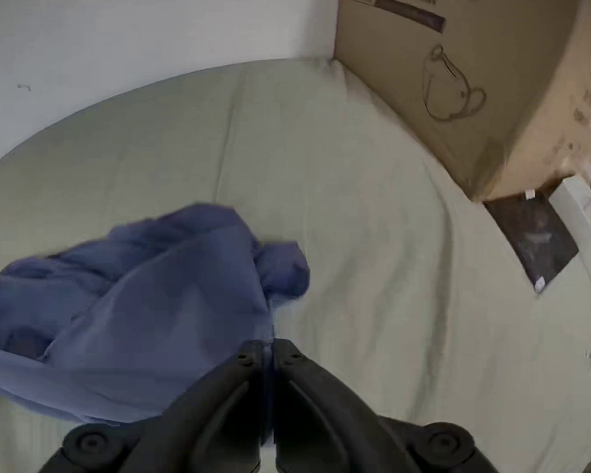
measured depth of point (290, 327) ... 21.6cm
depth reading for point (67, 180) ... 30.7cm
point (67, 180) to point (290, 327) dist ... 45.3cm
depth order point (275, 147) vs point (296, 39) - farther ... point (296, 39)
